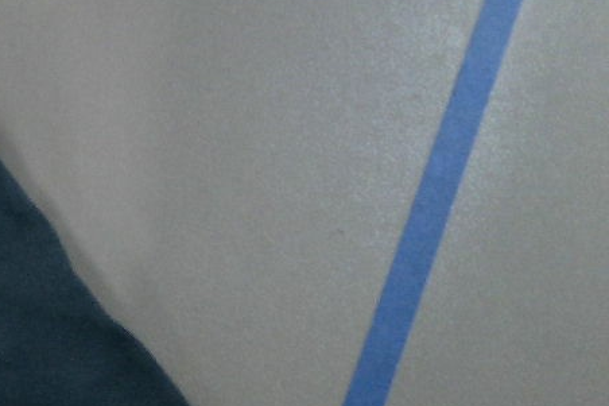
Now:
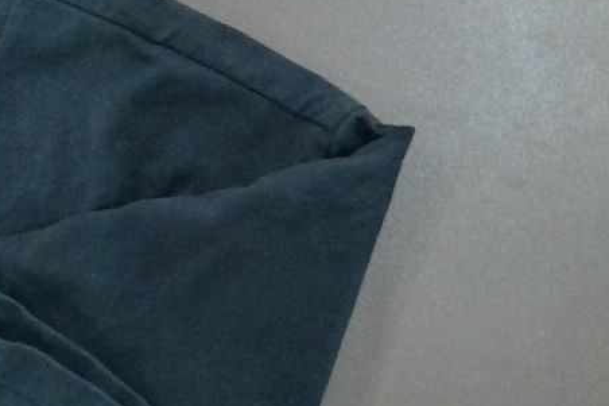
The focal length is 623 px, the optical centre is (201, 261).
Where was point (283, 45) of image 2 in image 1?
out of view
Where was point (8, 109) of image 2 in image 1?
out of view
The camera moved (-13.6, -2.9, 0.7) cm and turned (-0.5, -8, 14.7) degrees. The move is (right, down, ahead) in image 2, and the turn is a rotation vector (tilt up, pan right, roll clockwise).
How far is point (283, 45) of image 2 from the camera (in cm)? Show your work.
Match in image 1: out of view, so can't triangulate
Depth by eye ≈ 20.6 cm
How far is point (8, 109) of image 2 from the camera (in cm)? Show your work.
Match in image 1: out of view, so can't triangulate
Depth by eye ≈ 22.2 cm
